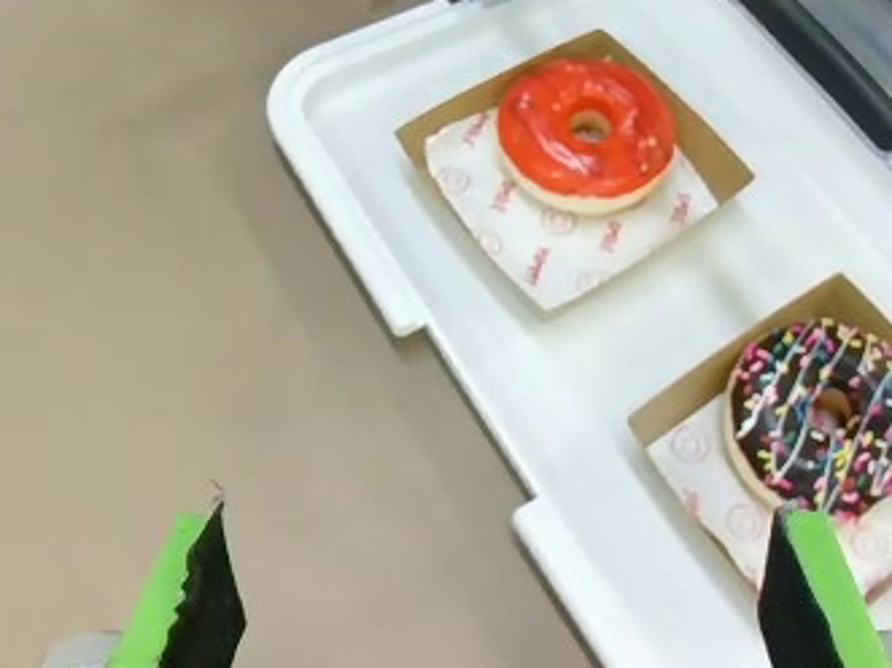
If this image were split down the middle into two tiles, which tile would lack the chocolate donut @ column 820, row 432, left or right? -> left
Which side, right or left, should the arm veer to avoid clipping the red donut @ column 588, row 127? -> left
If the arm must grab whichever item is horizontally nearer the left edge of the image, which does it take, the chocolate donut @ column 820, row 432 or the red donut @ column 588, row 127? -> the red donut
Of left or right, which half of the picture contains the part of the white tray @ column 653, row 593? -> right
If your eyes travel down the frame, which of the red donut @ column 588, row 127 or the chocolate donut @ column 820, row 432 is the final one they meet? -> the chocolate donut
